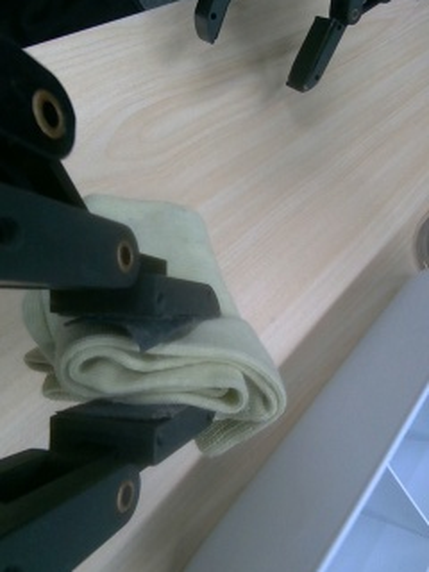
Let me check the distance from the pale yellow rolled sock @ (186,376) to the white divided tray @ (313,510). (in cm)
10.2
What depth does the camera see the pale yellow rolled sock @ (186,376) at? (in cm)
8.8
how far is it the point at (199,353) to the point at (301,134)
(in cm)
24.0
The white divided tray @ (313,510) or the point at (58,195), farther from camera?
white divided tray @ (313,510)
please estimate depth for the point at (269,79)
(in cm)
28.1
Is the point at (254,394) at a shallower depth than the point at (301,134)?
Yes
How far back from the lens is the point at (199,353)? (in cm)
8.8
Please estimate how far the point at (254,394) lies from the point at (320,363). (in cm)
15.9
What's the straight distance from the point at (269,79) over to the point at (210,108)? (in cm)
6.0
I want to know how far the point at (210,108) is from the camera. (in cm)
25.1
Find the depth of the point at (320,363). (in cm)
24.6
